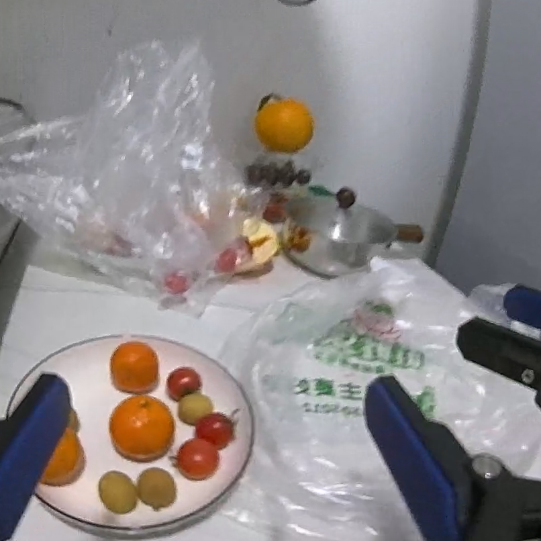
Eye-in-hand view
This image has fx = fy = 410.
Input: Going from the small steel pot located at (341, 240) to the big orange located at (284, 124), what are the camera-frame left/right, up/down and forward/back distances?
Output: Left 5 cm, then up 19 cm, then forward 11 cm
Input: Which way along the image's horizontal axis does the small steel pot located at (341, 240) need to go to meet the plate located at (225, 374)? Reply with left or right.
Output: Left
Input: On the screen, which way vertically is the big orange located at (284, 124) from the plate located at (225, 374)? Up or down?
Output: Up
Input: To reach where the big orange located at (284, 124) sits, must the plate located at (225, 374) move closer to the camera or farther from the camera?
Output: Farther
